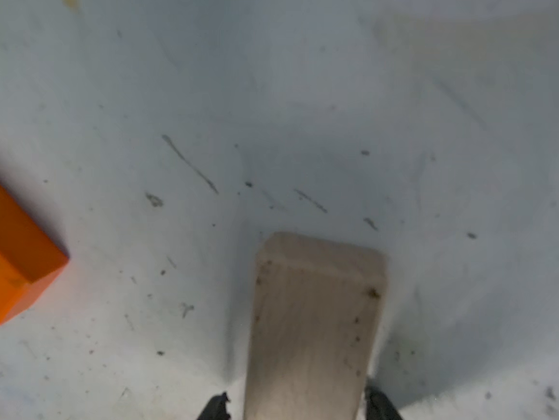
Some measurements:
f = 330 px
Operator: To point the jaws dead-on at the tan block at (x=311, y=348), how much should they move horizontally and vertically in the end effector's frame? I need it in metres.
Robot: right 0.004, up 0.028
